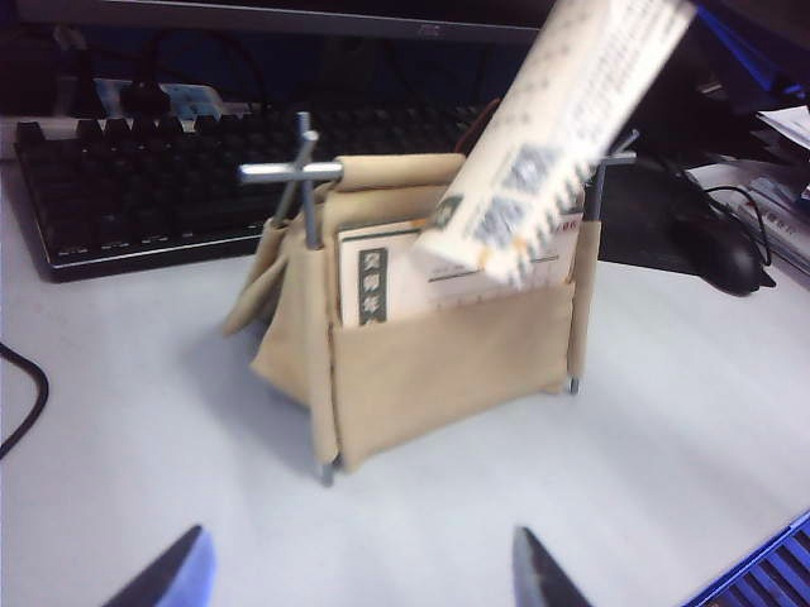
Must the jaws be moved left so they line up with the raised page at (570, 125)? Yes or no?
No
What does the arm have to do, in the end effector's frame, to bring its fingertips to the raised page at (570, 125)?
6.5 cm right; 3.4 cm up; 15.6 cm forward
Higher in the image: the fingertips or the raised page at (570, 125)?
The raised page at (570, 125)
